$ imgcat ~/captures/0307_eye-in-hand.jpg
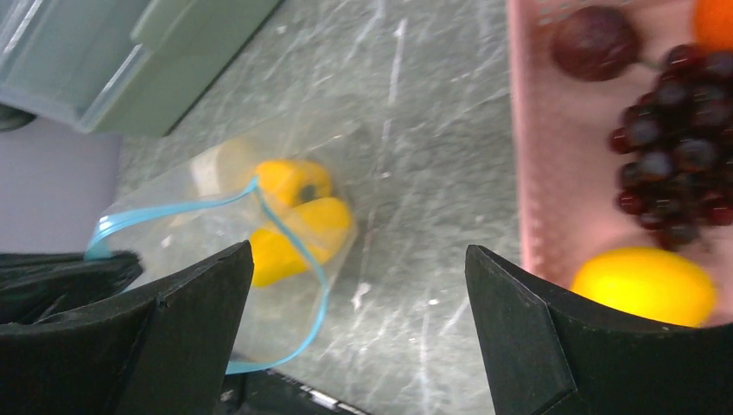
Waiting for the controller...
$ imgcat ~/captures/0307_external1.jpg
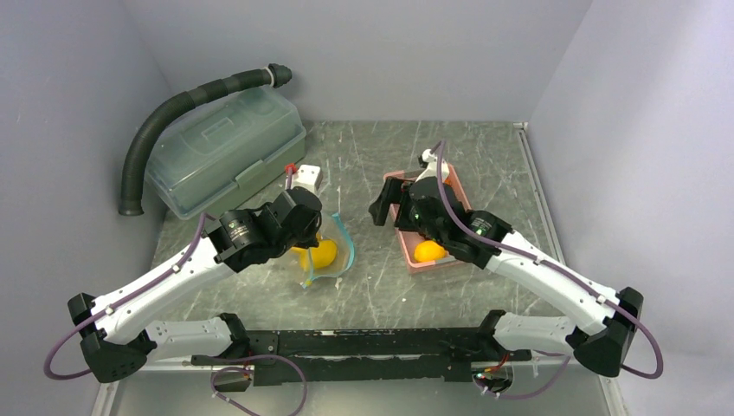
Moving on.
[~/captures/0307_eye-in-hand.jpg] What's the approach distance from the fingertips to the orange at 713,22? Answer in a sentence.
Along the gripper's pointing direction, the orange at 713,22 lies ahead of the fingertips by 174 millimeters.

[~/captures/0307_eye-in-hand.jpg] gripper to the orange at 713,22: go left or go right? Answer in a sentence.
In the photo, the orange at 713,22 is found to the right of the gripper.

